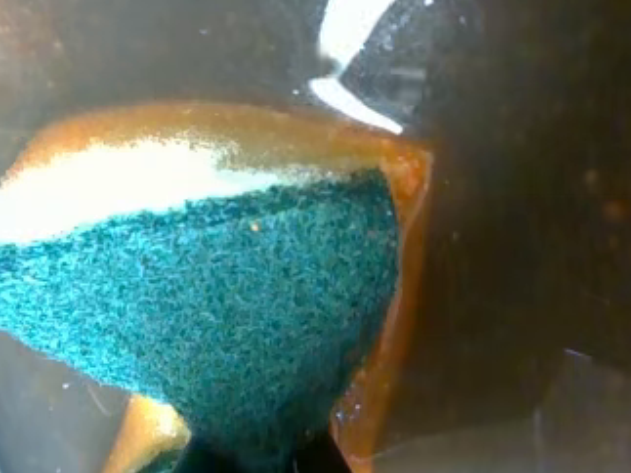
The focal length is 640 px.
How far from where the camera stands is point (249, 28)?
0.074 meters

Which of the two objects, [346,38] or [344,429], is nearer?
[346,38]

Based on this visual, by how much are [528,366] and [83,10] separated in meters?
0.075

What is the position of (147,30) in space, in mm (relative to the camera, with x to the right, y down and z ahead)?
(-21, -26, 77)

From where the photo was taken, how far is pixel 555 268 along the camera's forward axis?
0.080 m

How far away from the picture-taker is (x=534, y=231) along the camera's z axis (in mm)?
78

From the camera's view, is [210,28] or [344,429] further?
[344,429]

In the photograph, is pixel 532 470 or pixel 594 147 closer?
pixel 594 147

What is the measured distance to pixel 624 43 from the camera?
67 millimetres

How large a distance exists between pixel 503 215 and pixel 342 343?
0.024 meters

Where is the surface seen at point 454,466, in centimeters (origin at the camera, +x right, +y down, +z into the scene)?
(2.0, 3.4, 9.7)

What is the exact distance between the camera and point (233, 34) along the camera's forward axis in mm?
74

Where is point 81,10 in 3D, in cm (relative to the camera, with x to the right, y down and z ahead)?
(-3.0, -2.9, 7.8)

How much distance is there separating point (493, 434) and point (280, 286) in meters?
0.041

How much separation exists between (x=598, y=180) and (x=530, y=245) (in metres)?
0.011

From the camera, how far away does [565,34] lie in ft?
0.223

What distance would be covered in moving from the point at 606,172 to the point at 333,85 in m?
0.032

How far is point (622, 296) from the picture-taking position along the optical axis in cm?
8.0

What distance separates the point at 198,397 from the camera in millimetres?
75

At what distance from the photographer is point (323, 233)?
74mm

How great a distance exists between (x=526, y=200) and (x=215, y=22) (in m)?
0.042
